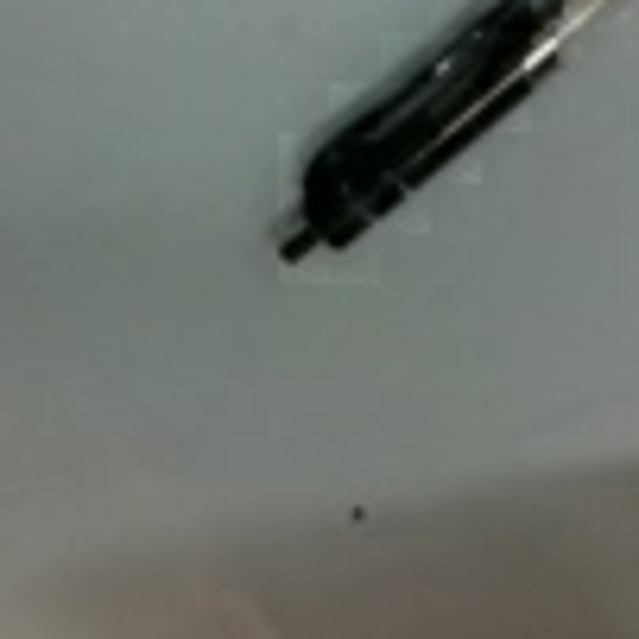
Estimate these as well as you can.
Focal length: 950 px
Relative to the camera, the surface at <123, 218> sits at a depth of 18 centimeters.
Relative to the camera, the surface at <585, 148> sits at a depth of 17 centimeters.
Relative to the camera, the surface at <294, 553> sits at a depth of 21 centimeters.
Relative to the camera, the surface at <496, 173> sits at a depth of 17 centimeters.
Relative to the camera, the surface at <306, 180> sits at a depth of 17 centimeters.
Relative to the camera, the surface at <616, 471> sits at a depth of 20 centimeters.
